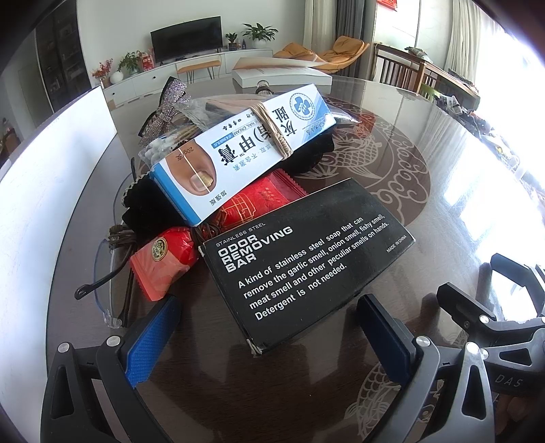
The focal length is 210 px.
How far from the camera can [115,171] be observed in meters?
0.198

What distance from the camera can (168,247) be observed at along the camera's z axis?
4.20 inches

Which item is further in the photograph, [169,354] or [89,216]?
[89,216]

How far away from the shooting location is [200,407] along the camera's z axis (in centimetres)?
8.2

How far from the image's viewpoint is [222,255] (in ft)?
0.312

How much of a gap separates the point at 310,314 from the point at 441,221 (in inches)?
6.97

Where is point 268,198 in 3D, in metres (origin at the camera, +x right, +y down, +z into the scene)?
(0.001, -0.024, 0.131)

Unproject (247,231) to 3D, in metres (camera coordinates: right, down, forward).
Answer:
(-0.010, -0.003, 0.103)

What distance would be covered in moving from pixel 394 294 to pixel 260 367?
9.6 cm

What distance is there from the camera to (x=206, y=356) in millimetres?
100

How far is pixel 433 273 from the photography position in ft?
0.408

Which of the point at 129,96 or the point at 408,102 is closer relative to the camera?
the point at 408,102

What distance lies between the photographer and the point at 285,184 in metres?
0.148

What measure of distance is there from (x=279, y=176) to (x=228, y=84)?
0.383m

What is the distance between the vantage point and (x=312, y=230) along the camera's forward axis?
0.103 m

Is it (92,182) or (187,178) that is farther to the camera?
(92,182)

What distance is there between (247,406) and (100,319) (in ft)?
0.372

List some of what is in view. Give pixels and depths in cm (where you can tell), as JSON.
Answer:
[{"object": "blue-and-white cream box", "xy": [238, 153], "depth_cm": 11.7}, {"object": "black box", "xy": [307, 259], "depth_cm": 9.4}, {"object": "black pouch", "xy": [150, 201], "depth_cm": 10.8}, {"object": "white board", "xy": [41, 191]}]
